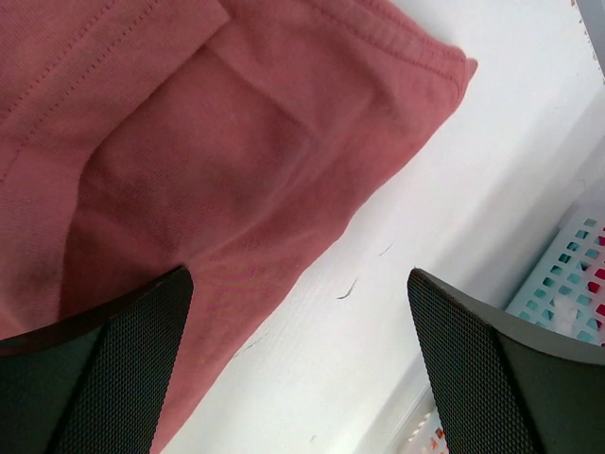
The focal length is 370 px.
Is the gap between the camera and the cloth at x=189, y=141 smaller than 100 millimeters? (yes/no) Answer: No
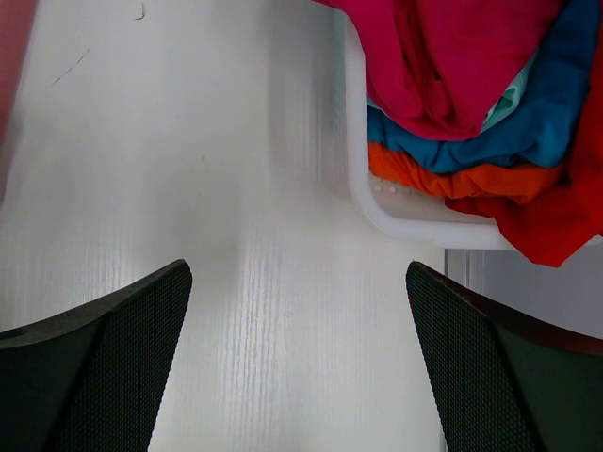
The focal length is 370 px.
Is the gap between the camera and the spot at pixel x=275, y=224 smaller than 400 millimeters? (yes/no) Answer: Yes
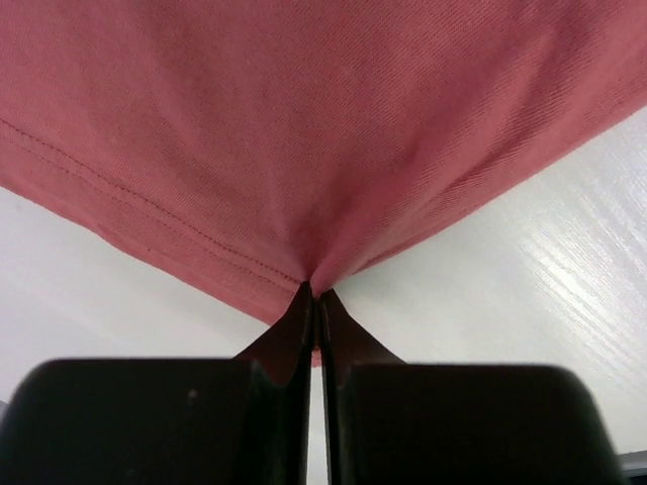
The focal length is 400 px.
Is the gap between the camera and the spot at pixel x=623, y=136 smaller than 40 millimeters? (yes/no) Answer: No
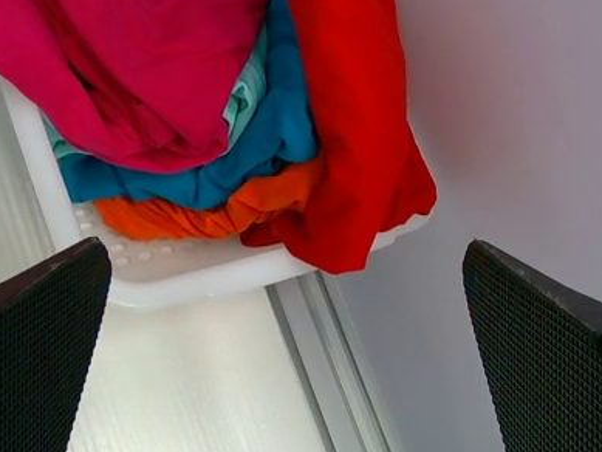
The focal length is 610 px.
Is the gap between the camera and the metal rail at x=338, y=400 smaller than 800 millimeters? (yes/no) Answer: Yes
